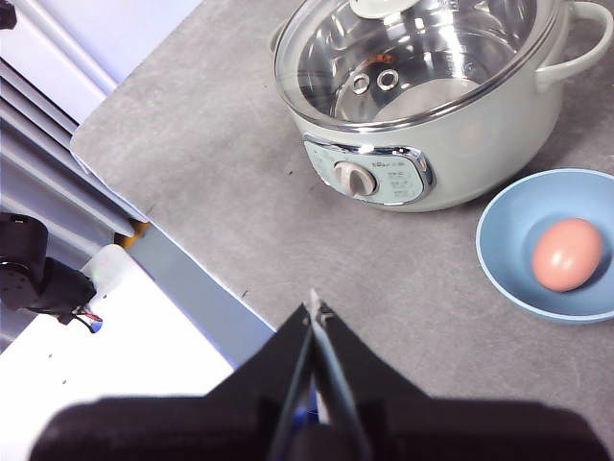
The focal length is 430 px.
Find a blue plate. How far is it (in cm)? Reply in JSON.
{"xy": [528, 206], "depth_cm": 35.3}
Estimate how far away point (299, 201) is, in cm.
49.3
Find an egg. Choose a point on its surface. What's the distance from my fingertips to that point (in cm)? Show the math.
Where the fingertips would meet: at (314, 312), depth ≈ 13.4 cm
Egg: at (568, 250), depth ≈ 31.9 cm
Ahead = object depth - fingertip depth = 31.9 - 13.4 = 18.5 cm
Right of the fingertips ≈ 18.6 cm
Down from the fingertips ≈ -1.0 cm
Distance = √(ahead² + right² + down²) = √(18.5² + 18.6² + (-1.0)²) = 26.3 cm
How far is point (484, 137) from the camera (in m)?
0.33
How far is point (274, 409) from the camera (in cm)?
6.9
